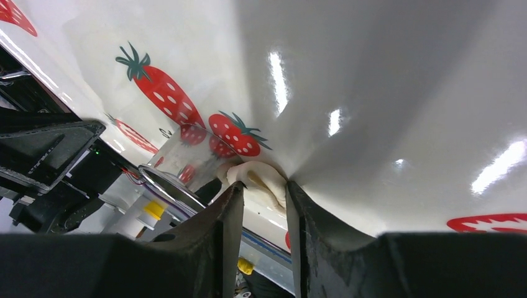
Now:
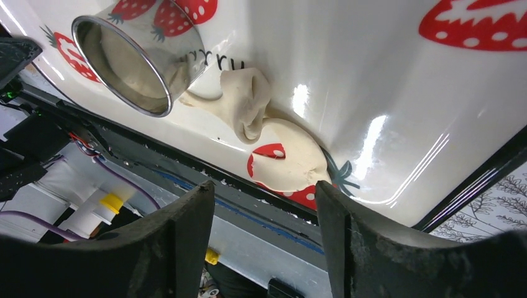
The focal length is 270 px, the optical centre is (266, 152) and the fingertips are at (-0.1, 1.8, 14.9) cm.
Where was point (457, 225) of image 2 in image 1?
out of view
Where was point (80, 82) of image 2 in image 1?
[136, 148]
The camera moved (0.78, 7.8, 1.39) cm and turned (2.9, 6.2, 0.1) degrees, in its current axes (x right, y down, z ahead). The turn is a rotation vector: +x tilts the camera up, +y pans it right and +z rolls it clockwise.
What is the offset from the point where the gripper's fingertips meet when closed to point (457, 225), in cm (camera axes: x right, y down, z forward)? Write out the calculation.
Match in image 1: out of view, so can't triangulate
Estimated depth ≈ 16.0 cm
Right of the camera ≈ 11.5 cm
Down from the camera ≈ 4.4 cm
Offset = (right, down, depth) − fingertips = (11.5, 4.4, 16.0) − (-0.1, 1.8, 14.9) = (11.6, 2.6, 1.1) cm
Would closing now pinch that exact spot? no
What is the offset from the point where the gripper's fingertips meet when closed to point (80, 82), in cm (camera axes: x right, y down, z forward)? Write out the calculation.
Match in image 1: (136, 148)
Lens distortion: small
Without the rotation = (136, 148) rotated by (-2.9, -6.2, -0.1) degrees = (98, 162)
Shift in y = 162 − 82 = 80 px
Pixels from centre = 162 − 152 = 10 px
Depth = (focal length × move down − pixels from centre × move ahead) / shift = (270 × 7.8 − 10 × 1.39) / 80 = (2106 − 13.9) / 80 = 2092.1 / 80 = 26.2 cm
Right of the camera ≈ -18.3 cm
Down from the camera ≈ -6.8 cm
Offset = (right, down, depth) − fingertips = (-18.3, -6.8, 26.2) − (-0.1, 1.8, 14.9) = (-18.2, -8.6, 11.3) cm
Would closing now pinch that exact spot? no
